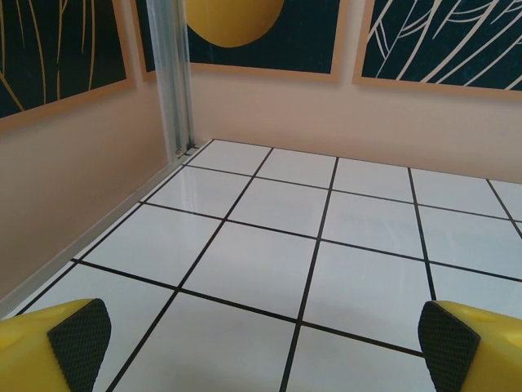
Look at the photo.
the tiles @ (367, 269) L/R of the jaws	Right.
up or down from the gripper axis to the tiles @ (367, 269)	Down.
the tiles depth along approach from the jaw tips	15.9 centimeters.
